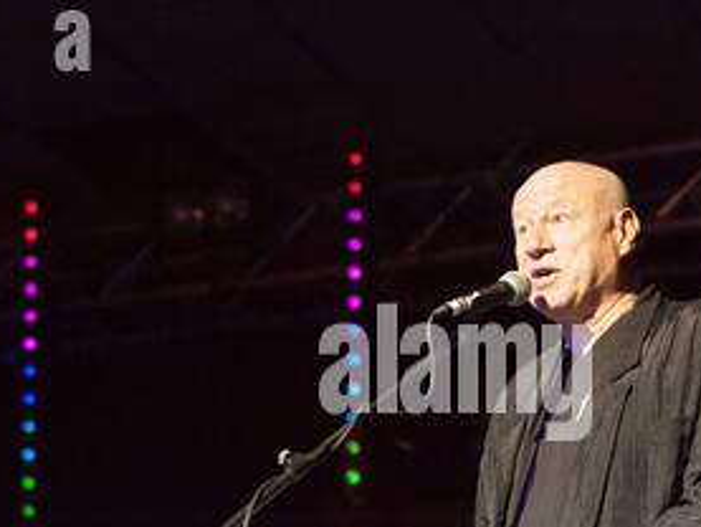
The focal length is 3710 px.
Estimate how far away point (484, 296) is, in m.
5.781
